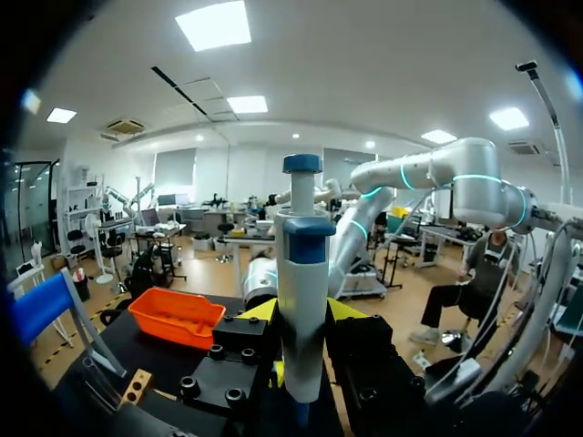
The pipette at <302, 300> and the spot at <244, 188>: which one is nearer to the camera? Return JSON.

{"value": "pipette at <302, 300>"}

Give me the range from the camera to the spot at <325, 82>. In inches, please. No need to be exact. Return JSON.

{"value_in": 76}

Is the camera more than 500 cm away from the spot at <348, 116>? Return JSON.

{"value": false}

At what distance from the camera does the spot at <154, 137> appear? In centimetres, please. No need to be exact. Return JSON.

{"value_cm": 300}

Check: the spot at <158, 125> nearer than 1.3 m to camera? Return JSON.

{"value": false}

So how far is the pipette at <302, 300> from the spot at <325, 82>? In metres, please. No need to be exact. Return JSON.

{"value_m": 2.66}

